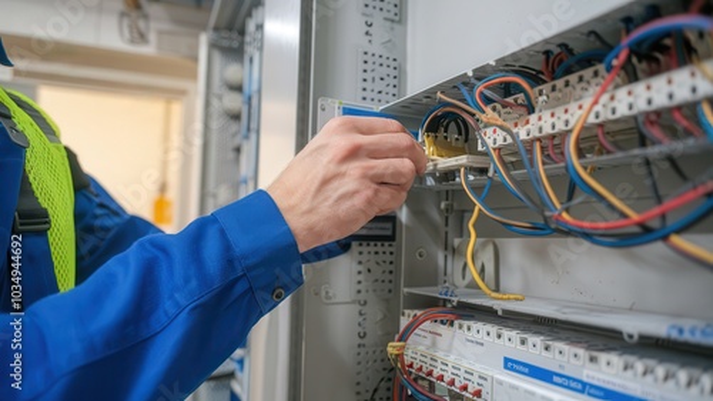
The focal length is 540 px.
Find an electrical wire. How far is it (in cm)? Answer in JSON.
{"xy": [472, 250], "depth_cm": 53.1}
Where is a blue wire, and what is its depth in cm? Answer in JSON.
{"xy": [489, 211], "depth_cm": 46.9}
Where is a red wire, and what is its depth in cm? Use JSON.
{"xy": [412, 330], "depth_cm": 54.0}
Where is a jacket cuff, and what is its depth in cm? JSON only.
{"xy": [263, 247], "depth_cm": 42.6}
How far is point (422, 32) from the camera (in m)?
0.651
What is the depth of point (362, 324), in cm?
62.5
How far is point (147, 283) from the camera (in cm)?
41.3
